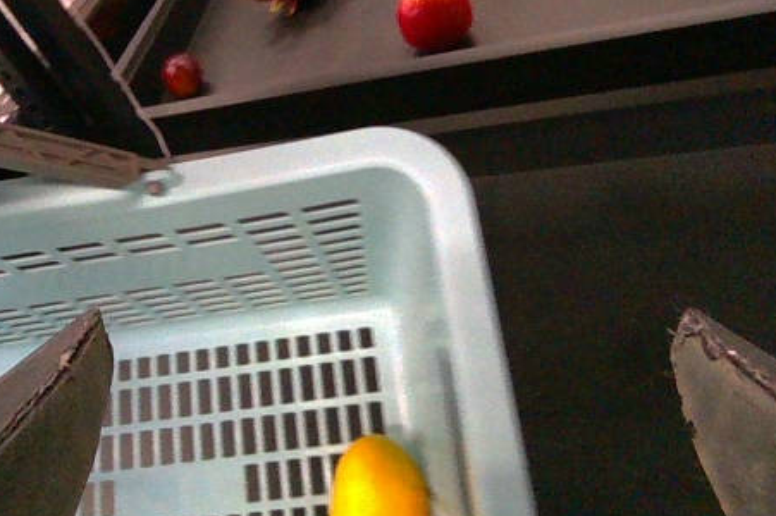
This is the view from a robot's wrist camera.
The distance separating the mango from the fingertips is 10.4 inches.
